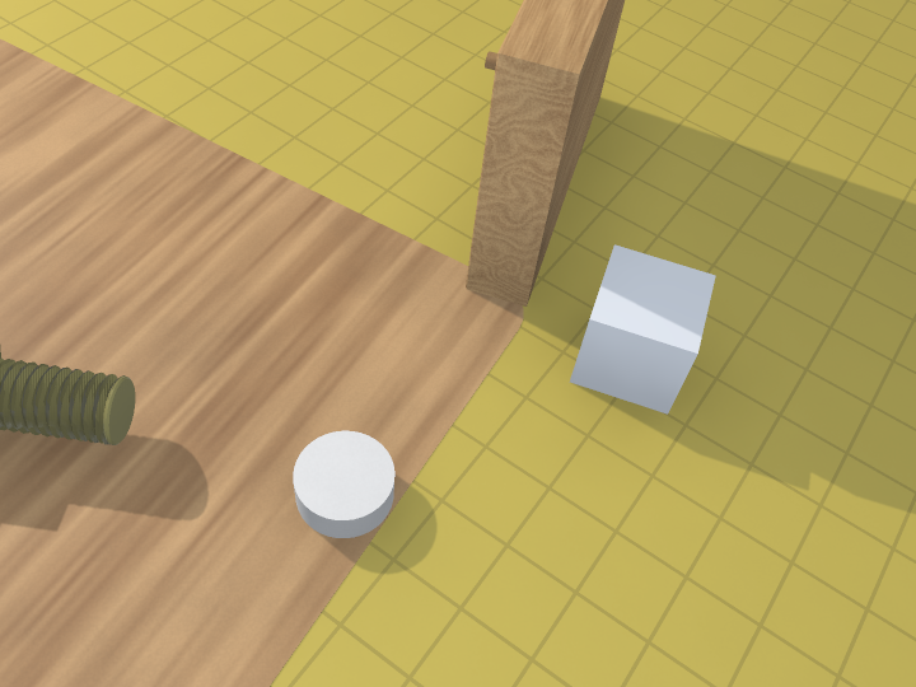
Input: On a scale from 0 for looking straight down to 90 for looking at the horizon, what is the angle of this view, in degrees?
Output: 37
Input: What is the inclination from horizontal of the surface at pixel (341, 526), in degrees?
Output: 89
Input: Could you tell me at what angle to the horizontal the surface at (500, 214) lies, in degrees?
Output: 90
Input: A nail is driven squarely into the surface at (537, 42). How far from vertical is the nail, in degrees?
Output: 0
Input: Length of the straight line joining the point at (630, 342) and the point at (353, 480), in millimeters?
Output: 89
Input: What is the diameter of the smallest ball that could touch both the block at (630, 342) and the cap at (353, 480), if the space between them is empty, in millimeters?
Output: 66
